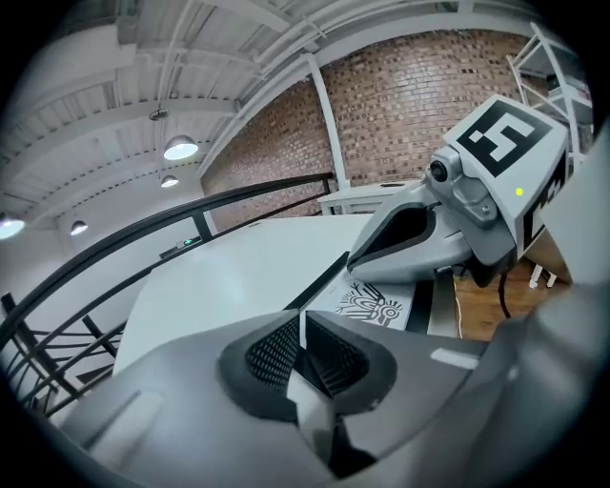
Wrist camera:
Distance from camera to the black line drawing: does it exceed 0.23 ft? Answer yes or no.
yes
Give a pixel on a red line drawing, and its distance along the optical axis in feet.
I can't spot any red line drawing.
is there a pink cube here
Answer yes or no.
no
